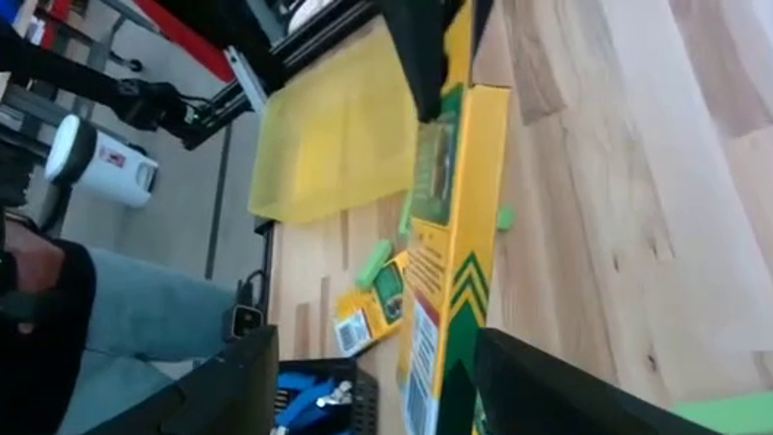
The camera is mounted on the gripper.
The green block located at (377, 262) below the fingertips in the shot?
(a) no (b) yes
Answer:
a
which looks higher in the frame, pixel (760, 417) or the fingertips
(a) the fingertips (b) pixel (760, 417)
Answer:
a
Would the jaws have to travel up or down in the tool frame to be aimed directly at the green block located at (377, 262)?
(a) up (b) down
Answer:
b
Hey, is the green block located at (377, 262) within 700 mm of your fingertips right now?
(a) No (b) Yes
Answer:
b
